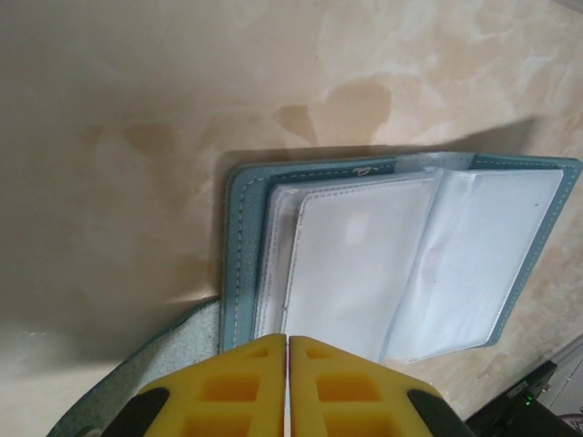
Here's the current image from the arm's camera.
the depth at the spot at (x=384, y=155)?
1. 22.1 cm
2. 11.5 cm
2
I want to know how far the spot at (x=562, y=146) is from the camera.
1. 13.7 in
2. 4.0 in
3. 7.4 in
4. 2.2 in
3
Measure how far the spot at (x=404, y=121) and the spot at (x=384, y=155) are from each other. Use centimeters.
1.3 cm.
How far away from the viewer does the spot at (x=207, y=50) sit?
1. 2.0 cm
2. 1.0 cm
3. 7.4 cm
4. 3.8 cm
3
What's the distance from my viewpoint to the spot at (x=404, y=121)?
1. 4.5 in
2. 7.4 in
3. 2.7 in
1
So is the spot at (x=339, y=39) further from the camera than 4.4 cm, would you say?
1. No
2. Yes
2
